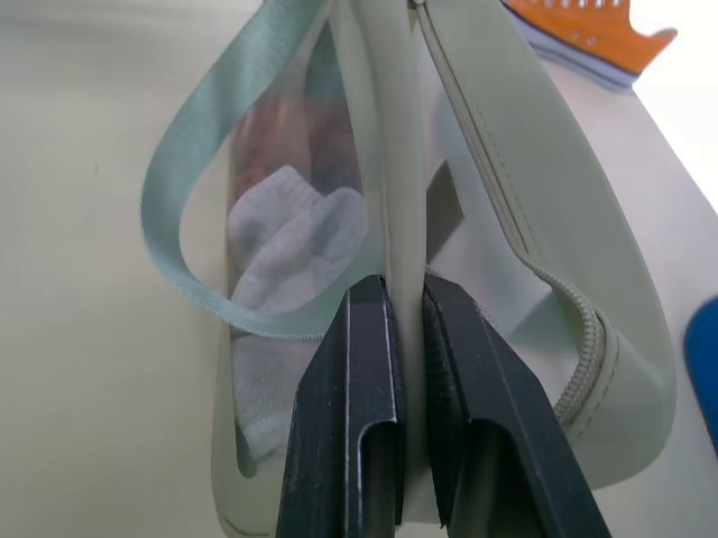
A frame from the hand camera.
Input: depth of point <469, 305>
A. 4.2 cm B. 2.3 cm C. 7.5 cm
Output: C
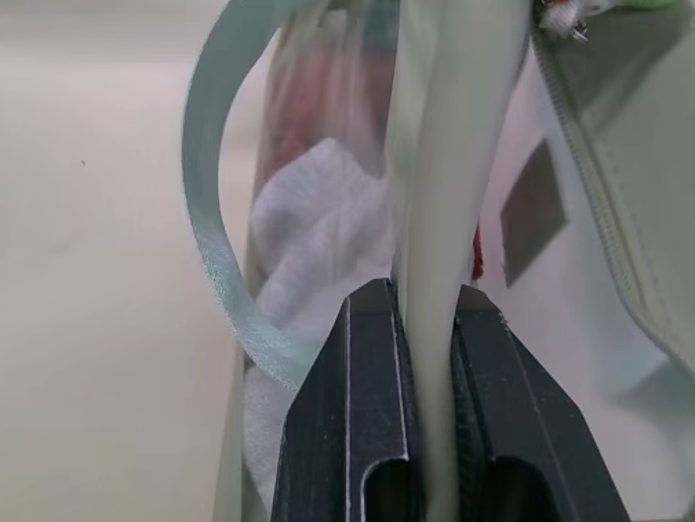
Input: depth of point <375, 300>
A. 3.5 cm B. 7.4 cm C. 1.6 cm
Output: B
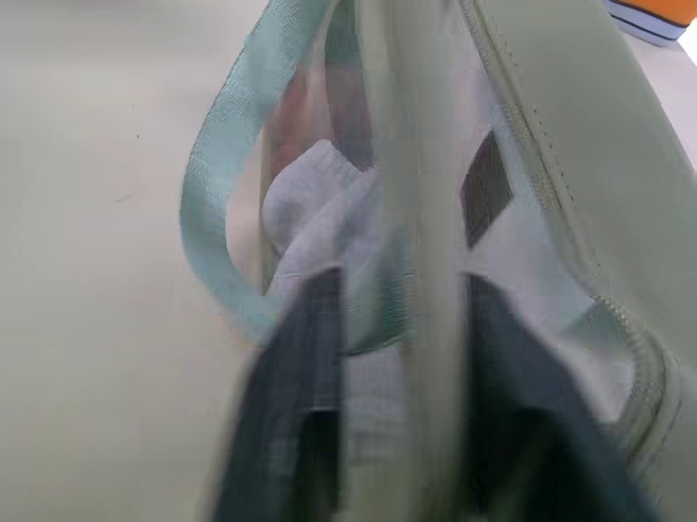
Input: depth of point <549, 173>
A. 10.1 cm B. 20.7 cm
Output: A
